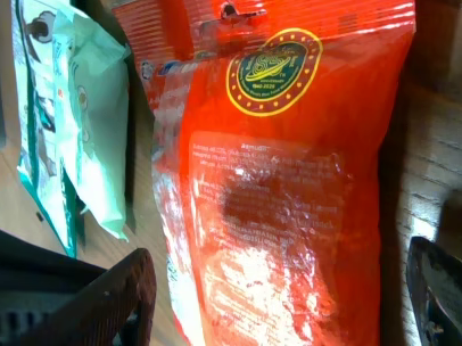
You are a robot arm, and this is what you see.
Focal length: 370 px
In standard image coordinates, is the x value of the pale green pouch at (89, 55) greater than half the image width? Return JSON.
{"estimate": "no"}
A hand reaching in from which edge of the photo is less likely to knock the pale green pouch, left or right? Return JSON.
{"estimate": "right"}
